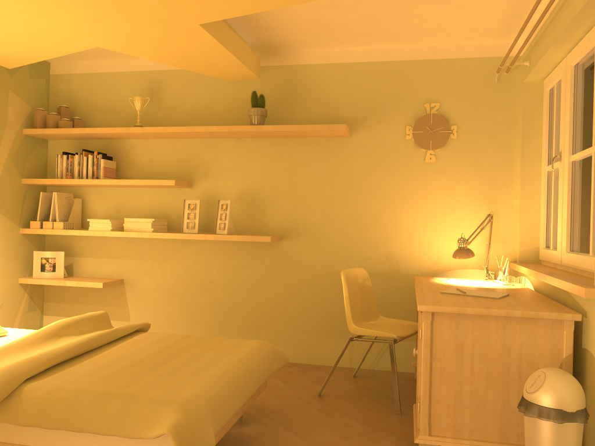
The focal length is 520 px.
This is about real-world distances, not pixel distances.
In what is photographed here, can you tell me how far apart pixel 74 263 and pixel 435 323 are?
3.24m

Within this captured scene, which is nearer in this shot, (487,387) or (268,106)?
(487,387)

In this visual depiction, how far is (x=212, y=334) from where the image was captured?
4.10 meters

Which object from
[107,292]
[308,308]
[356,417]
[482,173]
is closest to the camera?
[356,417]

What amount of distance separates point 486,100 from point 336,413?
2.39 m

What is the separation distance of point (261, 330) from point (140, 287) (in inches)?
42.2

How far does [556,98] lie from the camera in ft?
10.7

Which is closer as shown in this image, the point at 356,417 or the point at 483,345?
the point at 483,345

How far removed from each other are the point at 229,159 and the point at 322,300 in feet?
4.34

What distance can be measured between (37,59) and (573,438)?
3776mm

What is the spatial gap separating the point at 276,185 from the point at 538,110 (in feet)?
6.36

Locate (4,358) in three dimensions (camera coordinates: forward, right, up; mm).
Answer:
(2318, -1316, -610)

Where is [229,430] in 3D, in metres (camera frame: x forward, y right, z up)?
(2.64, -0.35, -1.06)

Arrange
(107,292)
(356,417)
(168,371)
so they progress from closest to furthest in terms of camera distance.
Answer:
(168,371) → (356,417) → (107,292)

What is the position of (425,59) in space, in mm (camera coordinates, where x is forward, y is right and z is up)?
(3775, 939, 1198)

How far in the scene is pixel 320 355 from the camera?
3.92 metres

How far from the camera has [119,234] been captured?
3951mm

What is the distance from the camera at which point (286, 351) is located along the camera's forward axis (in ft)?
13.0

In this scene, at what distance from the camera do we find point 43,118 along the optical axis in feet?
13.7

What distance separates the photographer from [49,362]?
84.2 inches

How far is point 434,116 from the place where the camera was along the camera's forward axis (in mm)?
3739

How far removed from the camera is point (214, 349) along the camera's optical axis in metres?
2.60

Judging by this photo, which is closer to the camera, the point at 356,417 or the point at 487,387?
the point at 487,387
